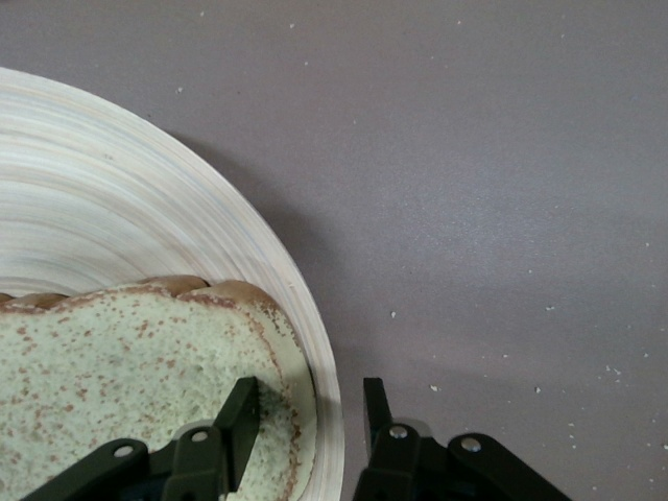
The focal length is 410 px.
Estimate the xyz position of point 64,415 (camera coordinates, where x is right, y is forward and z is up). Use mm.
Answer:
(-104, 152, -62)

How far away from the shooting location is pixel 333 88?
0.196m

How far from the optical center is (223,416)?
0.423ft

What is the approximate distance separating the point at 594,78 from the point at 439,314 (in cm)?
14.4

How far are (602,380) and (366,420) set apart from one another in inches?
6.22

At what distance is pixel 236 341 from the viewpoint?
5.92 inches

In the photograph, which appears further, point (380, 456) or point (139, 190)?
point (139, 190)

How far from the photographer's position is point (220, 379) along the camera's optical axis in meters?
0.152

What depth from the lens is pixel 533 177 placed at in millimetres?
206

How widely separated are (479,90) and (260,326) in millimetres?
156

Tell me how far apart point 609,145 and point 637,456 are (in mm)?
171

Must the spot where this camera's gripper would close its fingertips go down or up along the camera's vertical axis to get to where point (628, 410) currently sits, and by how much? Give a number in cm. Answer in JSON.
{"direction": "down", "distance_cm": 2.7}

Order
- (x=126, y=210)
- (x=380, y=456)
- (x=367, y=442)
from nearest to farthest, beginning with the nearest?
(x=380, y=456) → (x=367, y=442) → (x=126, y=210)

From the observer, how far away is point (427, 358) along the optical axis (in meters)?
0.209

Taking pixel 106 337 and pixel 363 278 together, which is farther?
pixel 363 278

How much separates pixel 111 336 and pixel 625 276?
24.7 centimetres

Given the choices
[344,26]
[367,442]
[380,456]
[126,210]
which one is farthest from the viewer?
[344,26]

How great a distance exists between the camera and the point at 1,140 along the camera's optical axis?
0.150m

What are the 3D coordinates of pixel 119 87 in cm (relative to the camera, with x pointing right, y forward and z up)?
(-10.3, 19.0, 7.8)

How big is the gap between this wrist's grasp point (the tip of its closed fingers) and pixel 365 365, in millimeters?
51

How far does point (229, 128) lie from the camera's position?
194 millimetres

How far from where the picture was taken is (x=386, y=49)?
0.196 m

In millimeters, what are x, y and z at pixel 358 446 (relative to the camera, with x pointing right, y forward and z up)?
(11, 210, -101)

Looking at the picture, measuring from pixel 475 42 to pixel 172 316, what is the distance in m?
0.189

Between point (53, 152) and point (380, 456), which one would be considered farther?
point (53, 152)

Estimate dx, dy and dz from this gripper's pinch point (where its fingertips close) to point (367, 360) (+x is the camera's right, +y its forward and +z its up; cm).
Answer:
(2.7, 4.3, 0.4)

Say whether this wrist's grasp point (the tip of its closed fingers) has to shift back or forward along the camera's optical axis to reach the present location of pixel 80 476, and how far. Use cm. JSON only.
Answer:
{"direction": "back", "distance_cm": 6.6}
